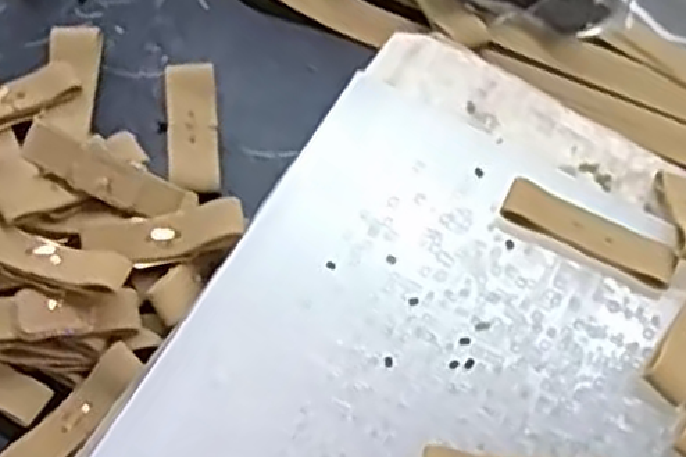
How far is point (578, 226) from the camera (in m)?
0.360
